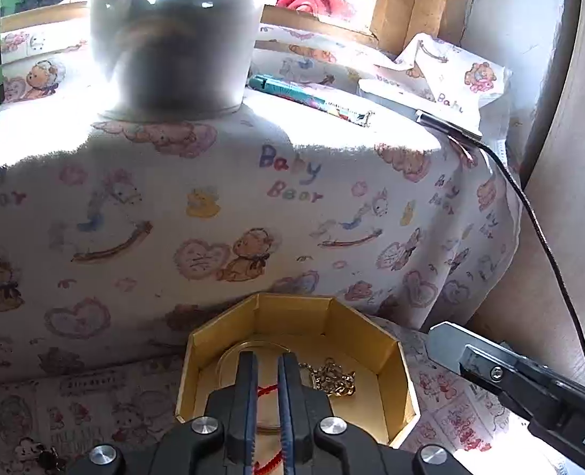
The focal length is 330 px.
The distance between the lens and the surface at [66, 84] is 6 in.
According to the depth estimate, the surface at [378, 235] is 8 in from the camera.
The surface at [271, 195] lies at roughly 6 in from the camera.
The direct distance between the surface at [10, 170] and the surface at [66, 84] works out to 4 in.
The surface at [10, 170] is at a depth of 3 in.
